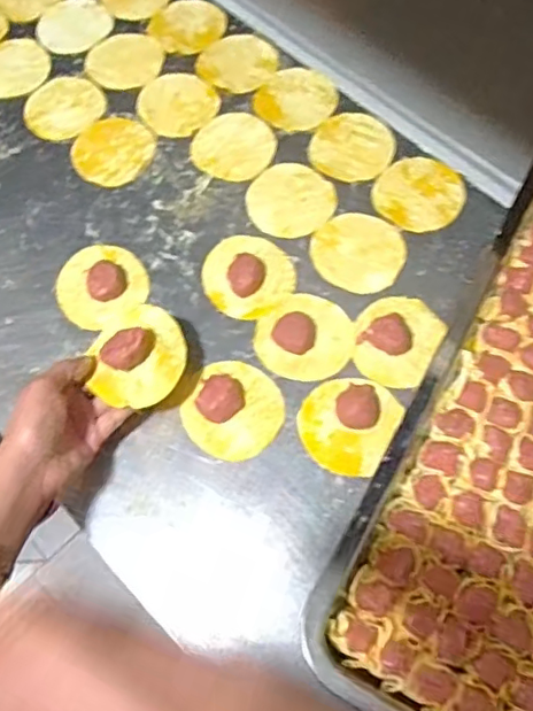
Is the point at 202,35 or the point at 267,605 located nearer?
the point at 267,605

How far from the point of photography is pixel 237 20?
72.7 cm

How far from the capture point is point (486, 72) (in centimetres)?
80.9

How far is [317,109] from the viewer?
0.679 m

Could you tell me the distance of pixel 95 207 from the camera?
633 millimetres

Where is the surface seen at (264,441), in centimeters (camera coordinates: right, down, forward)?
(-0.2, 7.0, 55.4)

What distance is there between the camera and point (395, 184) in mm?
651

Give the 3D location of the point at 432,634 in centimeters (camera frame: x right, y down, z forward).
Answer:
(11.2, 18.9, 47.4)

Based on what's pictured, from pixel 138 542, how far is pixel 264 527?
0.099m

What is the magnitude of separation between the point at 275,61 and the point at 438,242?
27.4 centimetres

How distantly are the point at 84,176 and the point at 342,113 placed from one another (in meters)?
0.273

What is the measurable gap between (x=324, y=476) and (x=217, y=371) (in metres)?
0.122

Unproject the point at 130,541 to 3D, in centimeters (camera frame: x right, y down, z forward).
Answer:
(-10.7, 14.5, 52.6)

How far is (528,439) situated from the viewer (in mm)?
527

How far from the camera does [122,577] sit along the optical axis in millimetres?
514

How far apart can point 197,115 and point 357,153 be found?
0.171 meters

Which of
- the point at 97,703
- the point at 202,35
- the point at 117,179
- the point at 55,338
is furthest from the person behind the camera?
the point at 202,35

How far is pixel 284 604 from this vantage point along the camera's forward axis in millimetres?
513

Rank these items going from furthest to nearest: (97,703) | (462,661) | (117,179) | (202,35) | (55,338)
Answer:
(202,35) → (117,179) → (55,338) → (462,661) → (97,703)

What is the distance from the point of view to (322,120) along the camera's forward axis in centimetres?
67.7

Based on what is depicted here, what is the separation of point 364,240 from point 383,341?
4.00 inches

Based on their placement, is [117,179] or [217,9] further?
[217,9]

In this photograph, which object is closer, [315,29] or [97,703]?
[97,703]
